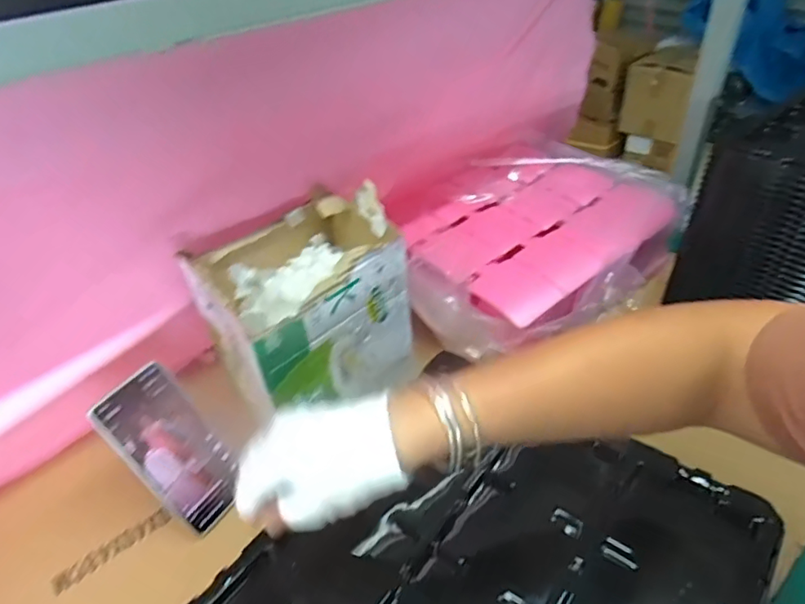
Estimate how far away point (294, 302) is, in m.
0.51
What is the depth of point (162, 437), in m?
0.54
